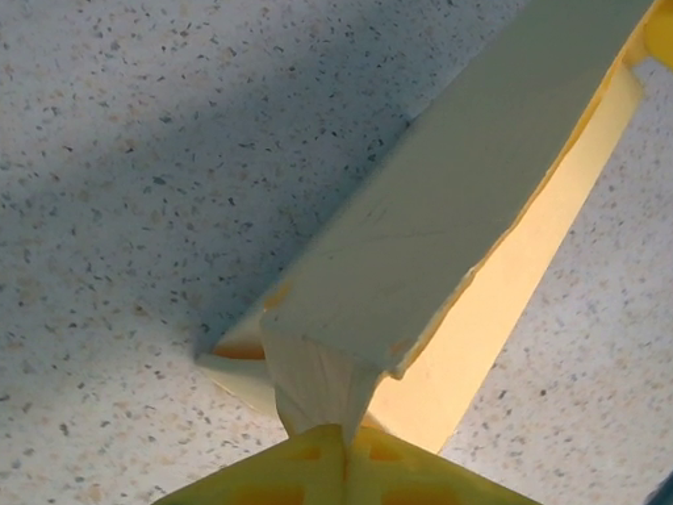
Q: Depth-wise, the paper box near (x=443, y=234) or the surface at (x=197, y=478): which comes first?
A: the paper box near (x=443, y=234)
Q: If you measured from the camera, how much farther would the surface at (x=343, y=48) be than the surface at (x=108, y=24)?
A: 42 millimeters
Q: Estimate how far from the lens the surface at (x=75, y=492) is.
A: 172 millimeters
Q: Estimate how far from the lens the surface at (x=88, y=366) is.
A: 181 millimeters
